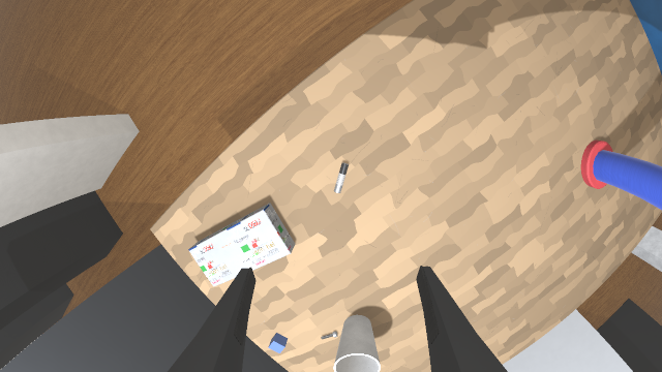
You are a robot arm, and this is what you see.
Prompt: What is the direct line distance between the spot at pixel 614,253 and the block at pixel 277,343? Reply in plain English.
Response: The actual distance between the spot at pixel 614,253 and the block at pixel 277,343 is close to 76.5 cm.

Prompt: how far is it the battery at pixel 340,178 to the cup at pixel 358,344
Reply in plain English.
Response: Measured in 3D, the distance from the battery at pixel 340,178 to the cup at pixel 358,344 is 25.5 cm.

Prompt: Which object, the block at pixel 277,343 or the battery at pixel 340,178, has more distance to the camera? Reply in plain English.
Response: Of the two, the block at pixel 277,343 and the battery at pixel 340,178, the farther is the block.

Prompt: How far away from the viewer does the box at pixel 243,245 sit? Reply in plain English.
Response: From the viewpoint of this photo, the box at pixel 243,245 is 41.8 cm away.

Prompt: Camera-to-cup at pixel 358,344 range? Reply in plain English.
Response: Seen from the camera, the cup at pixel 358,344 lies at a depth of 38.7 cm.

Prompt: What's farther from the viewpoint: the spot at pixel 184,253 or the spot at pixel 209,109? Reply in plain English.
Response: Of the spot at pixel 184,253 and the spot at pixel 209,109, the one farther from the camera is the spot at pixel 209,109.

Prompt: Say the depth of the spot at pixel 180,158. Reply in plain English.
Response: Judging by eye, the spot at pixel 180,158 is 133.3 cm from the camera.

